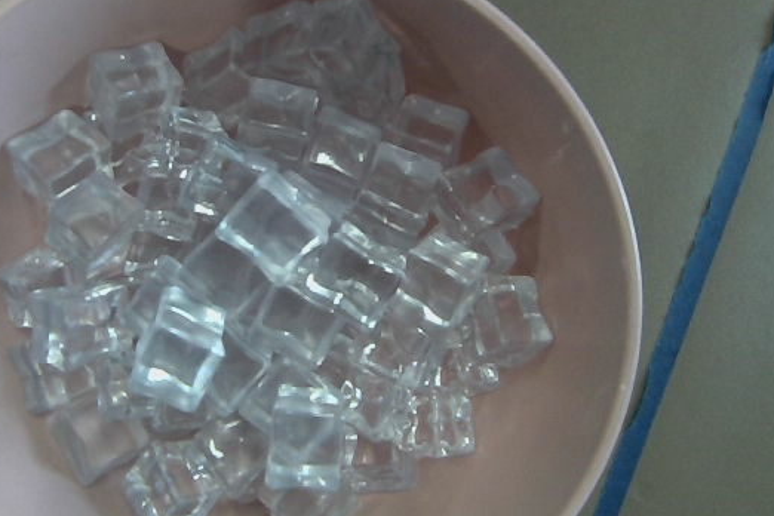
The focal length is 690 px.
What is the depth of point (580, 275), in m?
0.195
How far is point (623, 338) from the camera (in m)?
0.178
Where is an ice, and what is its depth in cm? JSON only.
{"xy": [58, 153], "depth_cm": 21.8}
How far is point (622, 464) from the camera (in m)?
0.285
